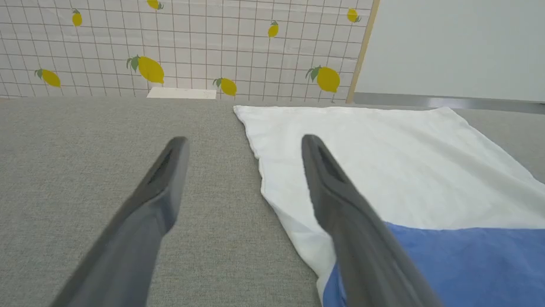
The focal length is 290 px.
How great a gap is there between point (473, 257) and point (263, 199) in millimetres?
170

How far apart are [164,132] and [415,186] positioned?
0.293 meters

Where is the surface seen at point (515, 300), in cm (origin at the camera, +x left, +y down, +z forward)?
(-16.5, 10.0, 21.9)

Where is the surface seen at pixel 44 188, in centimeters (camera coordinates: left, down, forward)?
(22.2, 3.6, 25.7)

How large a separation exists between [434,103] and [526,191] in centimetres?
107.8

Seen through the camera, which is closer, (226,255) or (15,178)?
(226,255)

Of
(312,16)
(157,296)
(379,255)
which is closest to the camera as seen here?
(379,255)

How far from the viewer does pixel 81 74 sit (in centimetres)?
86.7

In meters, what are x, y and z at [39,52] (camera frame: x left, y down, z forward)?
(0.751, -0.321, 0.805)

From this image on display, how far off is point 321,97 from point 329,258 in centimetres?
83.9

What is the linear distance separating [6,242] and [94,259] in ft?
0.783

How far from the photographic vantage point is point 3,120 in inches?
13.53

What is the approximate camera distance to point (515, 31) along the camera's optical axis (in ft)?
3.750

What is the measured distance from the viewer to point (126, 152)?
0.311m

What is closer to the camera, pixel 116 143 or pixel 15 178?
pixel 15 178

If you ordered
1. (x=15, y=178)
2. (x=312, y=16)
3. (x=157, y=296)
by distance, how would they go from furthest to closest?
(x=312, y=16)
(x=15, y=178)
(x=157, y=296)

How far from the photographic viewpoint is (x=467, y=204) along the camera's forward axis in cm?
31.8

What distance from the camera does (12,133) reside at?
1.046ft

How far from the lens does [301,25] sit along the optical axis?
2.840 ft

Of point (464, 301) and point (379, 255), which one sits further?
point (464, 301)

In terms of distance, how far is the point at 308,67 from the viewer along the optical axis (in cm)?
95.4

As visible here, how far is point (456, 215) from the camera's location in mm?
303

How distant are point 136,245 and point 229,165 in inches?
9.69
